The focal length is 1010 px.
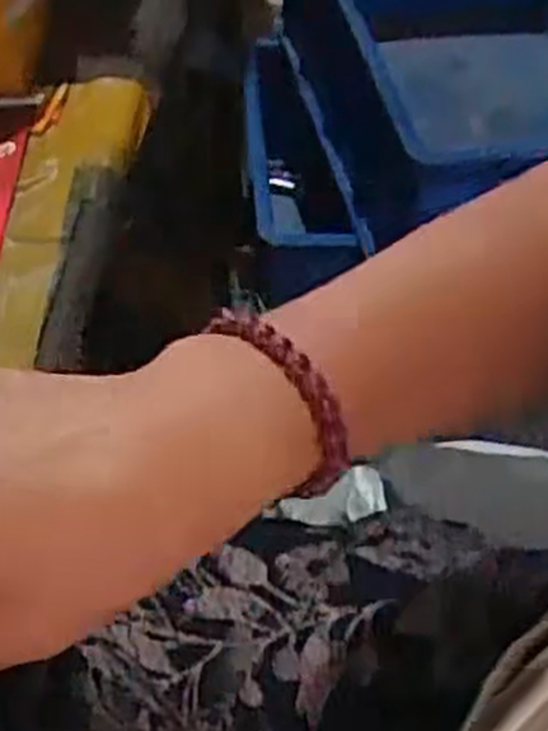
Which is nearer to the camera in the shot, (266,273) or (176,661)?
(176,661)

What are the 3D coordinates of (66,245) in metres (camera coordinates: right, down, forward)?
(-0.093, -0.054, 0.446)

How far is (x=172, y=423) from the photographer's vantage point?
291 millimetres

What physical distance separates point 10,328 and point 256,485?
0.166m

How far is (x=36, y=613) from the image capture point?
0.279m

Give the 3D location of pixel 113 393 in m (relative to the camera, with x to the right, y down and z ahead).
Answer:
(-0.049, 0.008, 0.304)

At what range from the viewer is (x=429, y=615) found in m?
0.461

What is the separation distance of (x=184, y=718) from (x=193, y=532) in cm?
16.8

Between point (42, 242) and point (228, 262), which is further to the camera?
point (228, 262)

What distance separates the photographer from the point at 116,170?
0.495 metres

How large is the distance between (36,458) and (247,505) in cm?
6.2

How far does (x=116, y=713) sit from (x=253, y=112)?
0.780 meters

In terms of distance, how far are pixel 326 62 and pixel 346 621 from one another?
3.250 feet

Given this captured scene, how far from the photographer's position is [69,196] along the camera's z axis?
46.5 centimetres

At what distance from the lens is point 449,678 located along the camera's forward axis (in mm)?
451

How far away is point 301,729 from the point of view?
43.3cm

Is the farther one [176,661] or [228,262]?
[228,262]

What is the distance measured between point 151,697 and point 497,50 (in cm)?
89.7

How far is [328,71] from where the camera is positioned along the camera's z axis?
1318 millimetres

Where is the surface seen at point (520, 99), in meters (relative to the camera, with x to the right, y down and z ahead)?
(0.266, -0.290, 1.113)

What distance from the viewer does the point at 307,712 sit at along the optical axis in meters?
0.434
